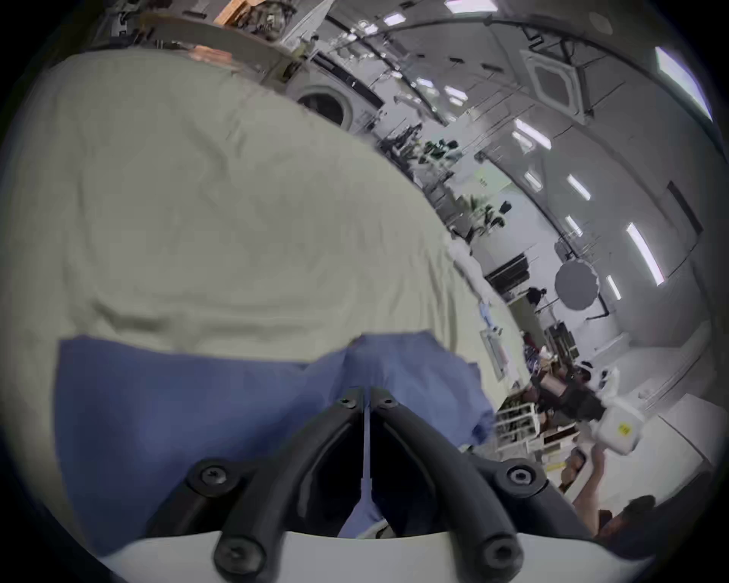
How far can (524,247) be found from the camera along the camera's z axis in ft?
13.517

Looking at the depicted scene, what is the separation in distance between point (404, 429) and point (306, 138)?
55.7cm

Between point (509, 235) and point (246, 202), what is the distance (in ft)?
18.096

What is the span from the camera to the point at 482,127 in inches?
185.80

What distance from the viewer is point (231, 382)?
0.373 feet

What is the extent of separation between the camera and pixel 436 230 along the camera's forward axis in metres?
0.796

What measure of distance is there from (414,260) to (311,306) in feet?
1.003

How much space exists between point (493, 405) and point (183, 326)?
54.9cm

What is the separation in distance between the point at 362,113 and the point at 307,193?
52.38 inches

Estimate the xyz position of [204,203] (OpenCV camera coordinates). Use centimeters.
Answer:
(-15.4, -8.5, 16.0)

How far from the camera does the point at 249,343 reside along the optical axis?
0.140 m

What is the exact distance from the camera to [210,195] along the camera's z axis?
0.553ft

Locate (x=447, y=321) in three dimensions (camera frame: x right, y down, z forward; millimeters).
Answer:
(166, 59, 412)

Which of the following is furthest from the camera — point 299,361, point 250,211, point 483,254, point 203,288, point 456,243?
point 483,254

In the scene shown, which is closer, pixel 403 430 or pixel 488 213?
pixel 403 430

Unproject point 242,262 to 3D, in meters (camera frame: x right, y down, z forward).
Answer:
(-0.107, -0.026, 0.169)

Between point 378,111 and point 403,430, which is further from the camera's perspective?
point 378,111

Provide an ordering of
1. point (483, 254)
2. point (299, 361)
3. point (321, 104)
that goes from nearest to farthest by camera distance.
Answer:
point (299, 361)
point (321, 104)
point (483, 254)

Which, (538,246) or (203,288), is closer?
(203,288)

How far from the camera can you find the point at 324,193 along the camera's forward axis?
330 mm

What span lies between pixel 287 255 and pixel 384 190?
1.576ft

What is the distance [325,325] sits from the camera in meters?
0.202

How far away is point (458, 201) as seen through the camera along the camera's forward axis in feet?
14.453
